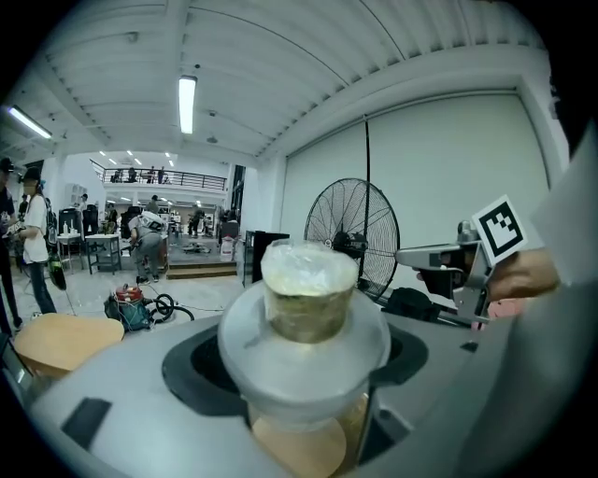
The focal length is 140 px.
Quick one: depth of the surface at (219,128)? 2.279 m
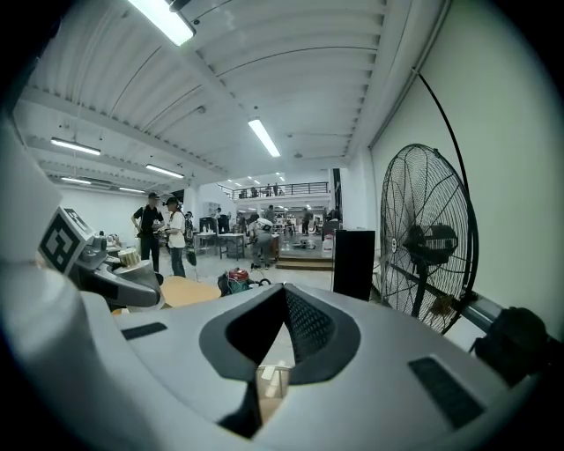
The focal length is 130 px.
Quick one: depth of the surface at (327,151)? 3.469 m
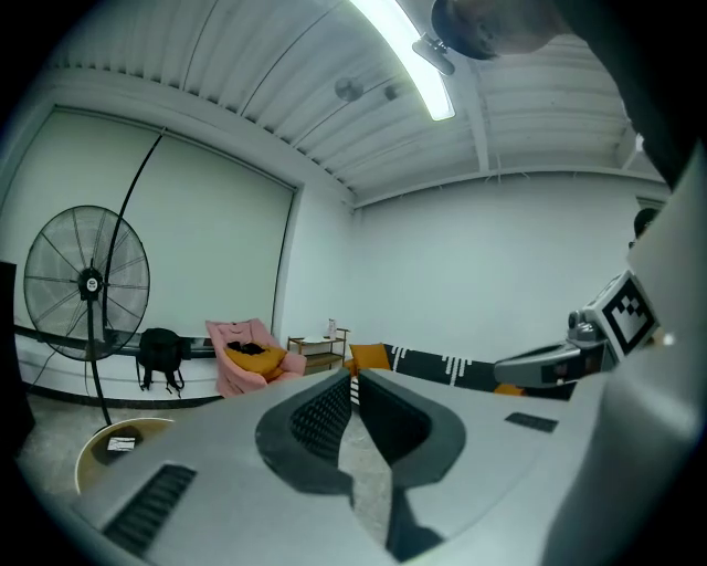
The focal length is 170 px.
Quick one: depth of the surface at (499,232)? 1.507 m
